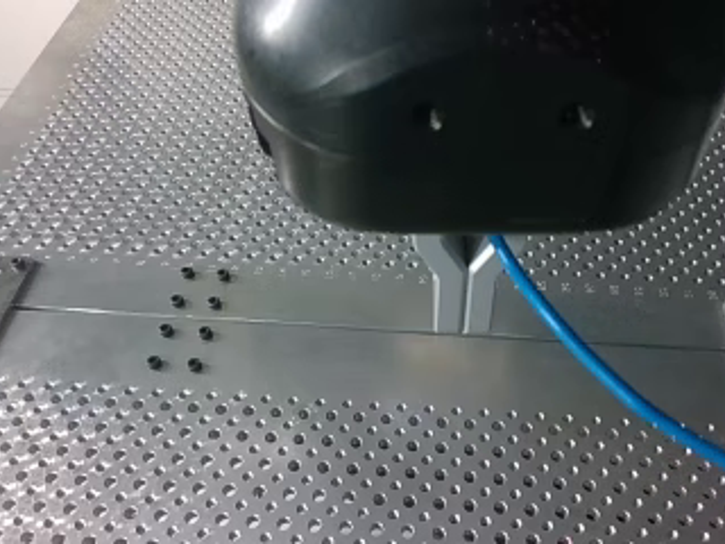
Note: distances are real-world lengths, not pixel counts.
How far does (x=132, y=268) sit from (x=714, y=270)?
1.619ft

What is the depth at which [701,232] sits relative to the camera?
1.972 ft

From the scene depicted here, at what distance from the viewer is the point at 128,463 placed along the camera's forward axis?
1.567 ft

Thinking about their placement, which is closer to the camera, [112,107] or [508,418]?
[508,418]

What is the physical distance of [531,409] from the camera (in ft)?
1.611

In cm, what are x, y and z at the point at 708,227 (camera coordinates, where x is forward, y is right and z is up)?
(60.4, 31.0, 4.0)

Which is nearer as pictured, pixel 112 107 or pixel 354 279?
pixel 354 279

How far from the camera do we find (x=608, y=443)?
47.0 cm

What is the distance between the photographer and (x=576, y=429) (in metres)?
0.478

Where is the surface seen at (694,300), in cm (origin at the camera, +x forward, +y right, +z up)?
(55.1, 27.3, -2.3)

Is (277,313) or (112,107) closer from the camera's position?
(277,313)

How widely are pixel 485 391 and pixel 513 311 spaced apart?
0.080 meters

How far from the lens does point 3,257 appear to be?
60.4 cm

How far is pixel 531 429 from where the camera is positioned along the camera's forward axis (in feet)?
1.578

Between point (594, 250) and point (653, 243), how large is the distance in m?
0.054

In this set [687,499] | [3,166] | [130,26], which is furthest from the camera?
[130,26]

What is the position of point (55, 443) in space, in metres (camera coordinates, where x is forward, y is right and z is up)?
(0.491, -0.212, -0.119)

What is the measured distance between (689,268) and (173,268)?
43.9 centimetres

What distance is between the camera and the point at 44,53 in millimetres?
818

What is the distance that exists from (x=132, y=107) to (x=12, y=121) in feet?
0.389

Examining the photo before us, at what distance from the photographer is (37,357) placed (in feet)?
1.770

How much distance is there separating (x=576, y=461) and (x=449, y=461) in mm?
87

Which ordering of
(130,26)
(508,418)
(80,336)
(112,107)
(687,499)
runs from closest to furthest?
1. (687,499)
2. (508,418)
3. (80,336)
4. (112,107)
5. (130,26)
